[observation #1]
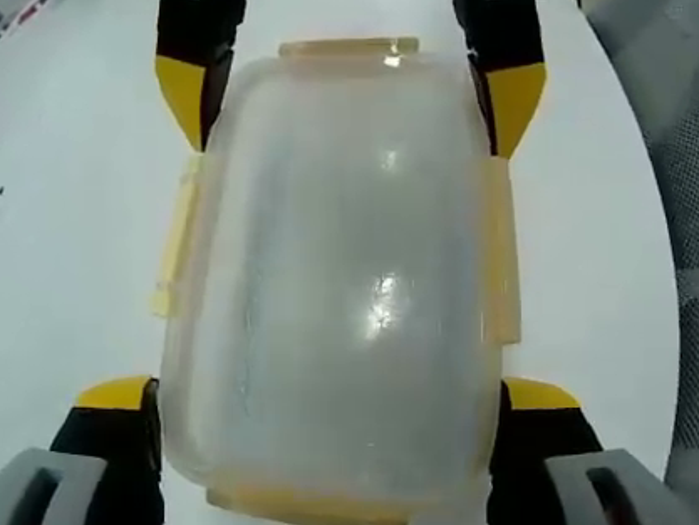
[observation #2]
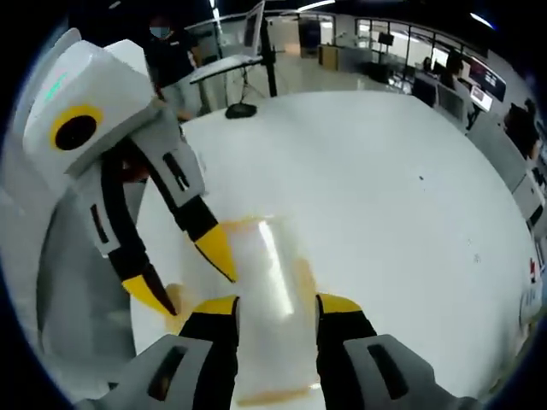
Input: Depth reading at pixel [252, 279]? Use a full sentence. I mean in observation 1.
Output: The distance from the camera to pixel [252, 279] comes out to 5.8 inches.
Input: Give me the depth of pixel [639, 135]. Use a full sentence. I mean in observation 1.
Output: The distance from the camera to pixel [639, 135] comes out to 7.1 inches.
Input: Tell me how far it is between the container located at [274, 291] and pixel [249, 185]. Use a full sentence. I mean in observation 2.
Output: The container located at [274, 291] and pixel [249, 185] sit about 7.1 inches from each other.
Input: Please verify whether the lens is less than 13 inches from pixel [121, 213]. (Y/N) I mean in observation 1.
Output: Y
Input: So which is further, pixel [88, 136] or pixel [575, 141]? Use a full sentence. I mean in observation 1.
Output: Of pixel [88, 136] and pixel [575, 141], the one farther from the camera is pixel [88, 136].
